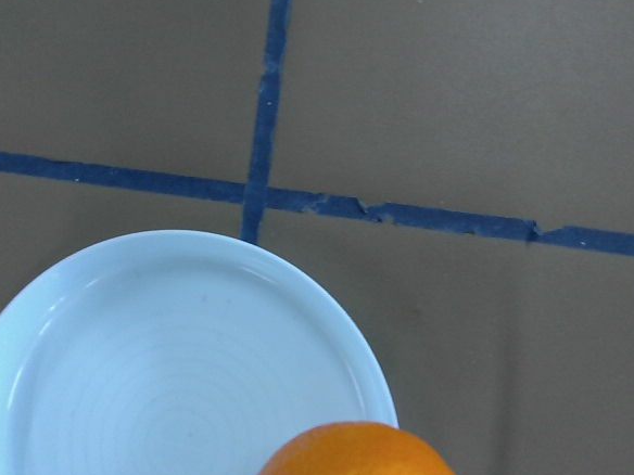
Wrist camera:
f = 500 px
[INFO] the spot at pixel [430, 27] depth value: 23.4 centimeters
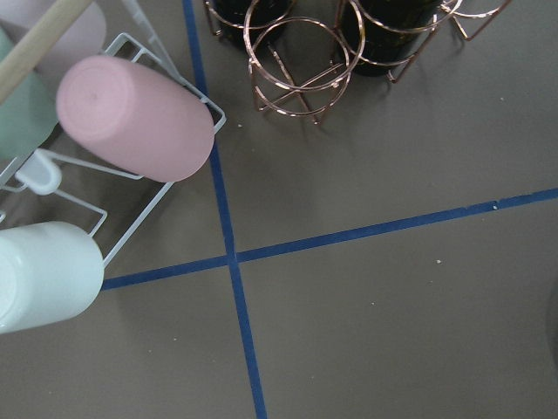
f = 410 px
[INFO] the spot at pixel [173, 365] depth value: 38.2 centimeters
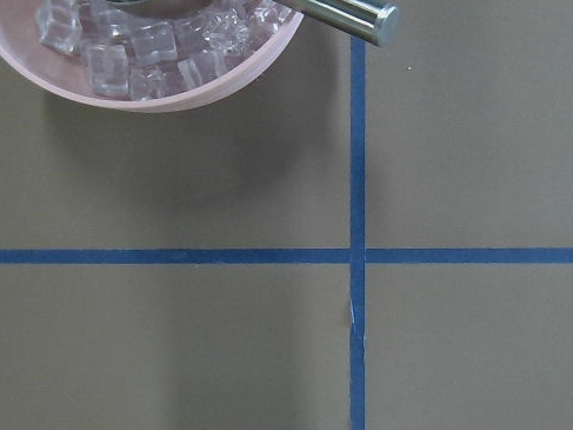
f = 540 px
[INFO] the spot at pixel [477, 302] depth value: 34.4 centimeters
